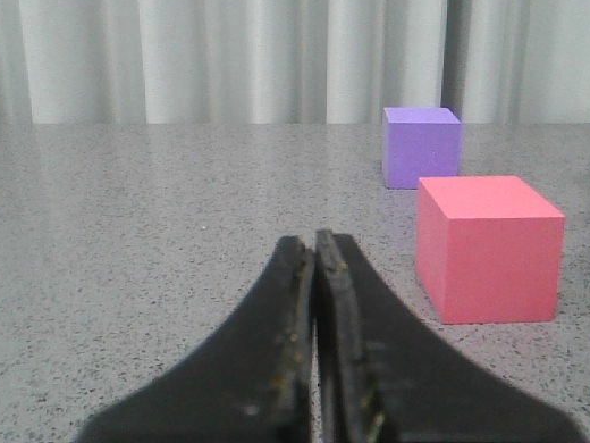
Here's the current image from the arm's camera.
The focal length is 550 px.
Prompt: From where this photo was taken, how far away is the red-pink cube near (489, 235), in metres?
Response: 0.284 metres

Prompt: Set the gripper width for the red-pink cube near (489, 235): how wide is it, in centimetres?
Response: 8.1 centimetres

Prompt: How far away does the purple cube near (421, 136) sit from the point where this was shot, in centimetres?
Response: 47.5 centimetres

